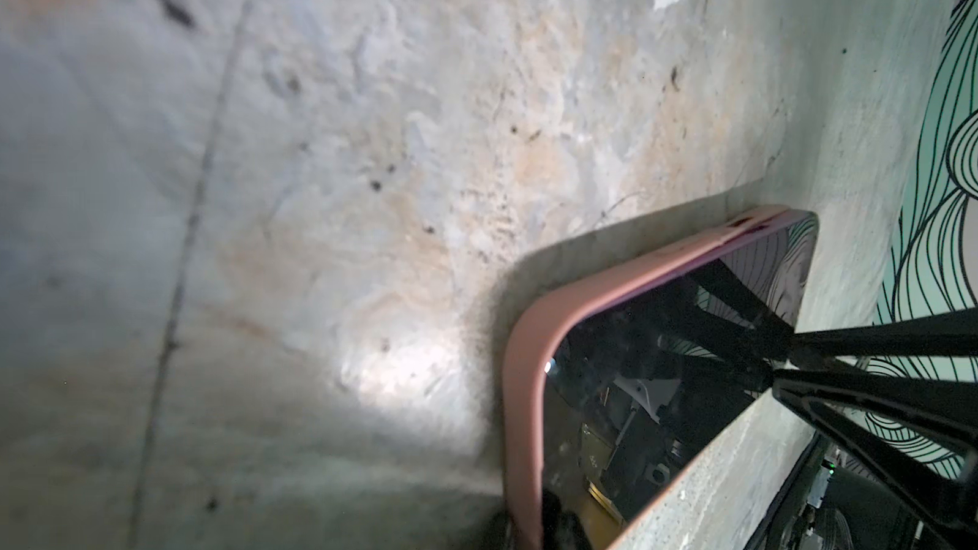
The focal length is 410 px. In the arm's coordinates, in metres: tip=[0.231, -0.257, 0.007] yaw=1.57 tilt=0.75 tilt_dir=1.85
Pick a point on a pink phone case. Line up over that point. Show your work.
Pink phone case: pixel (526, 402)
Going straight down, the gripper lands at: (525, 534)
Error right in the image ≈ -0.004 m
Error up in the image ≈ 0.035 m
Image right, in the arm's axes = (cos(yaw), sin(yaw)) = (cos(1.57), sin(1.57)) = (0.001, 1.000)
Image up, in the arm's axes = (-sin(yaw), cos(yaw)) = (-1.000, 0.001)
Move = error right × image right + error up × image up = -0.004 × (0.001, 1.000) + 0.035 × (-1.000, 0.001) = (-0.035, -0.004) m
New position = tip + move = (0.231, -0.257) + (-0.035, -0.004) = (0.196, -0.261) m
Distance to move = √((-0.035)² + (-0.004)²) = 0.035 m
Already lined up (within 0.02 m)? 0.035 ≥ 0.02, so no
